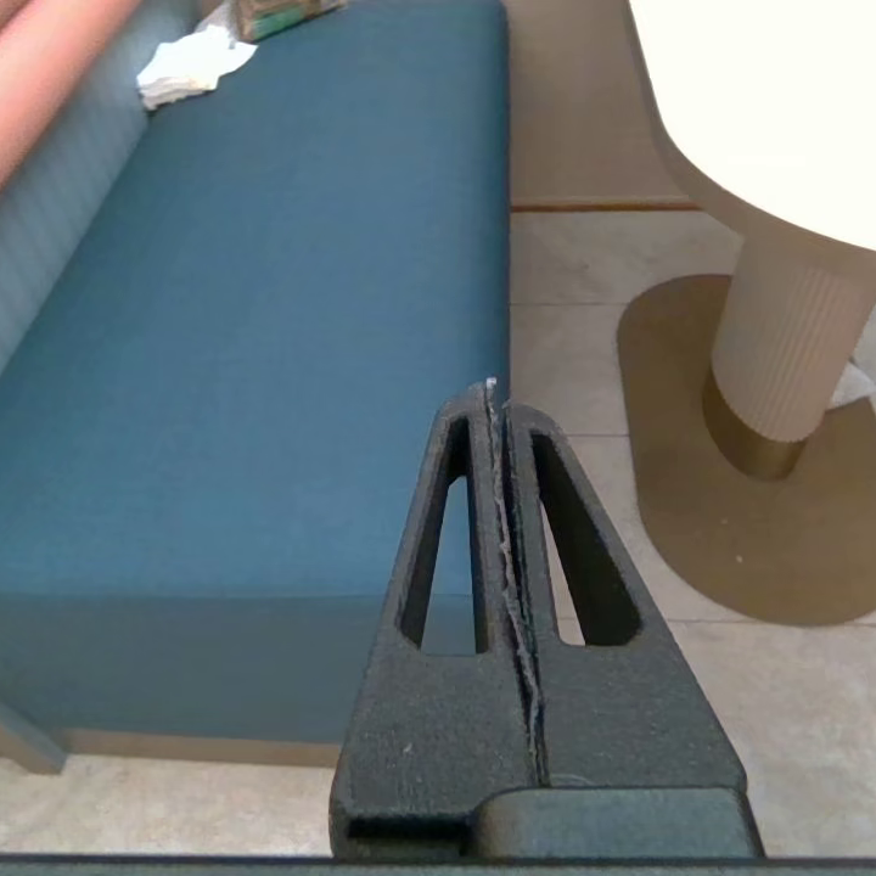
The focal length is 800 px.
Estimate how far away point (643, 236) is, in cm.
154.3
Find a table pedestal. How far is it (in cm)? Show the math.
Position in the image: (781, 521)
Endpoints: (737, 271), (796, 623)
Span in the image = √((796 - 737)² + (623 - 271)²) = 357 px
Real span ≈ 46.3 cm
Depth = focal length × real span / span in the image = 800 × 46.3 / 357 = 103.8 cm
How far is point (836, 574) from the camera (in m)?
1.044
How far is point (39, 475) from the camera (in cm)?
66.7
